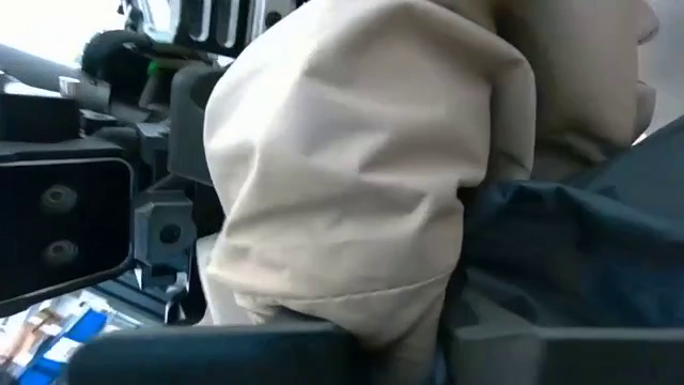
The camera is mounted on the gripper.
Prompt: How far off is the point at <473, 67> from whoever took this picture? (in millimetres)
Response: 82 millimetres

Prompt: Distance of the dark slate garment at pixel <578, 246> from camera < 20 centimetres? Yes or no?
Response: yes

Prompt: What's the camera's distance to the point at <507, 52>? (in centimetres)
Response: 8.3 centimetres

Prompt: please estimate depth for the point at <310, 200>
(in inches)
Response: 2.7 inches

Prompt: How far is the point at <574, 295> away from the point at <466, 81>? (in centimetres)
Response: 7.9 centimetres

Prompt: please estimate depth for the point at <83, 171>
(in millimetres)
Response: 110 millimetres

